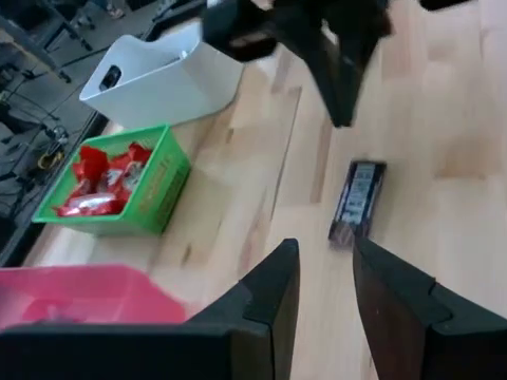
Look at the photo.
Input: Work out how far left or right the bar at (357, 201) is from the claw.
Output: Right by 4 centimetres
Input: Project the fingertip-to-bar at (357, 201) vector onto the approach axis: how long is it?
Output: 14 centimetres
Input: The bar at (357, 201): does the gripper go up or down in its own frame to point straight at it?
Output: Down
